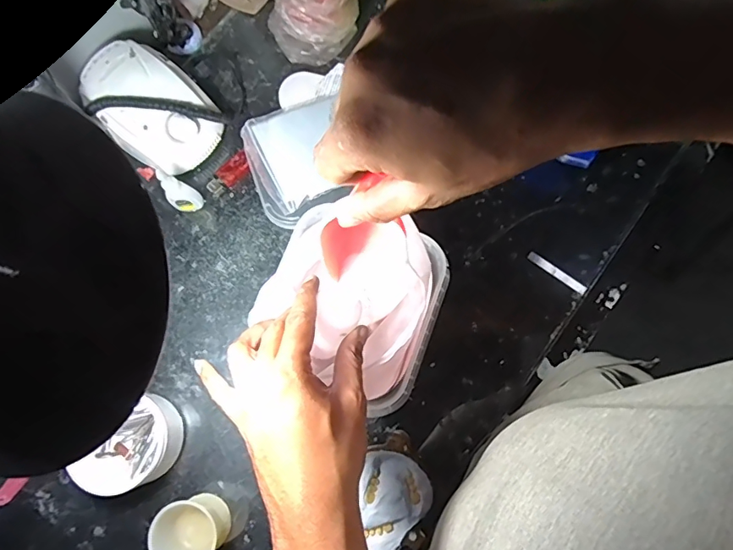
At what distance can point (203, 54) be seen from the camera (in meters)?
0.630

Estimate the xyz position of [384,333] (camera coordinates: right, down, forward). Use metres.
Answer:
(0.014, 0.046, 0.389)

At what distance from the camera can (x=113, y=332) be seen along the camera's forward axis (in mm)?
183

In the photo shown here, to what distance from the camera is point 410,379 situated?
0.421m

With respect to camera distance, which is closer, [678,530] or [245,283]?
[678,530]

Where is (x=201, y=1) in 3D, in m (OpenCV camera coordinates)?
(-0.211, -0.349, 0.630)

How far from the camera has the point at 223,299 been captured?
1.815ft

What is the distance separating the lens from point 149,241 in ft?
0.621

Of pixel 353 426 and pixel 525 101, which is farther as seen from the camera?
pixel 353 426

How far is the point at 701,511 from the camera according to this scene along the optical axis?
0.184m

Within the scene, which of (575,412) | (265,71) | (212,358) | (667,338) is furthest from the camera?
(667,338)

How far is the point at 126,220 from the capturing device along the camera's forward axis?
185mm

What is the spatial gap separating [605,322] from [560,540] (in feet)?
3.648

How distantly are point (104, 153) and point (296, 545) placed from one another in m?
0.224

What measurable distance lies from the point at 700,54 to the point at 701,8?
0.054 feet

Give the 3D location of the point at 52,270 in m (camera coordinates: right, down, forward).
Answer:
(-0.108, -0.002, 0.169)

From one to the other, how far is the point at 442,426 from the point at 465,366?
67 millimetres

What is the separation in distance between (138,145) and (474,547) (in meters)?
0.507

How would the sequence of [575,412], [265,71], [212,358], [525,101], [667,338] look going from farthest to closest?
[667,338] > [265,71] > [212,358] > [575,412] > [525,101]

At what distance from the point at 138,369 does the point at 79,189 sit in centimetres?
7.0

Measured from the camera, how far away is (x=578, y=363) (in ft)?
1.645

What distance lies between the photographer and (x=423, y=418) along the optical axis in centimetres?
51.7

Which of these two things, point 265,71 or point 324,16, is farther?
point 265,71
